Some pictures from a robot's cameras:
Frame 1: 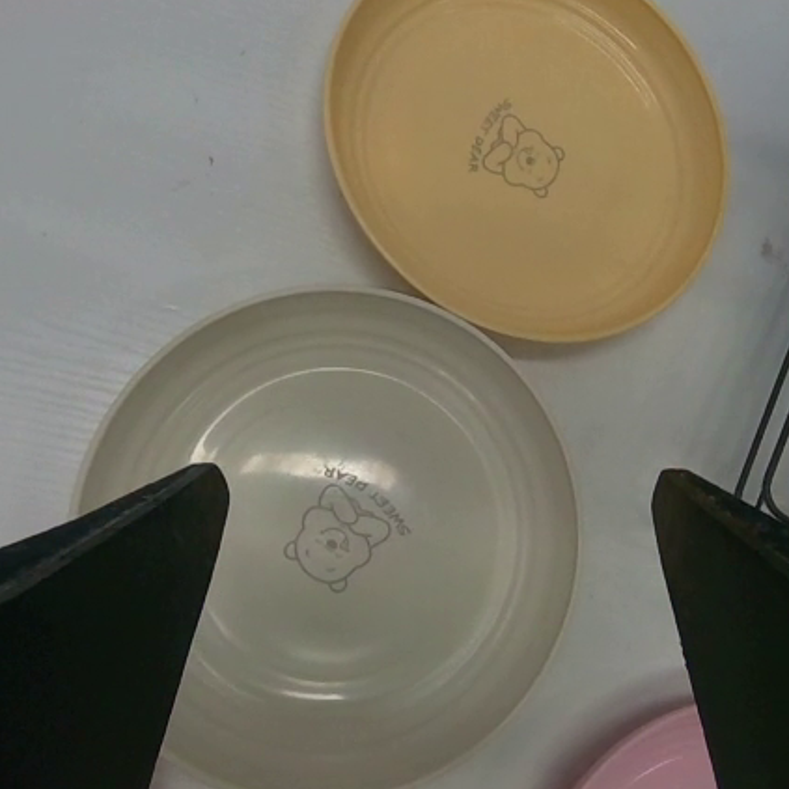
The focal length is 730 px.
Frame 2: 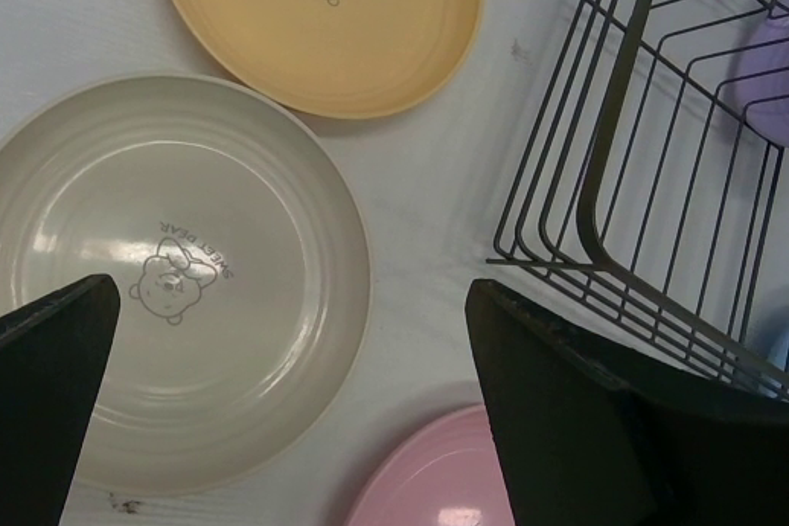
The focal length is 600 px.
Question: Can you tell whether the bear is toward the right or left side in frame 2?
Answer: Left.

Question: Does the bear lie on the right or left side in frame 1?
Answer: Right.

